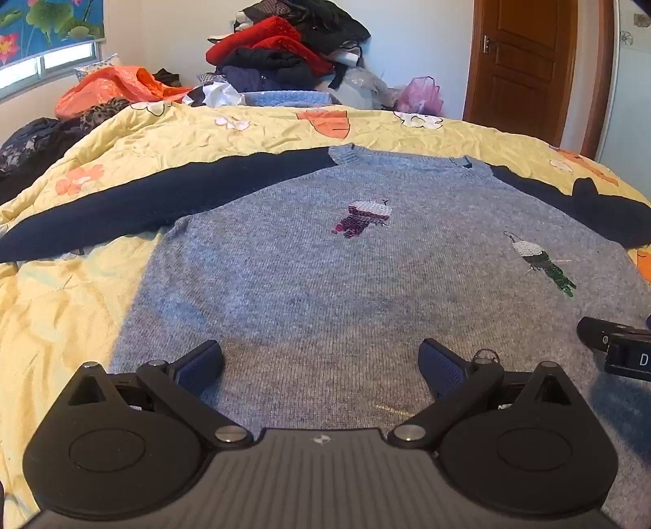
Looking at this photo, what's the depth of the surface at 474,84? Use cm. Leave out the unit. 170.0
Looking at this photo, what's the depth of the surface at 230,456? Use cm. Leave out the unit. 5.0
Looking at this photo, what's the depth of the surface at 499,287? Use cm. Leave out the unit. 17.8
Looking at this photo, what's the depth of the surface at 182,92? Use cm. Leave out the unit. 69.7
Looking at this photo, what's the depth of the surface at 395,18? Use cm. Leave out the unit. 153.4
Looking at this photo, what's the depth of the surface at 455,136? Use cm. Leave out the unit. 44.5
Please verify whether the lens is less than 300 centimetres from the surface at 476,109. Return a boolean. True
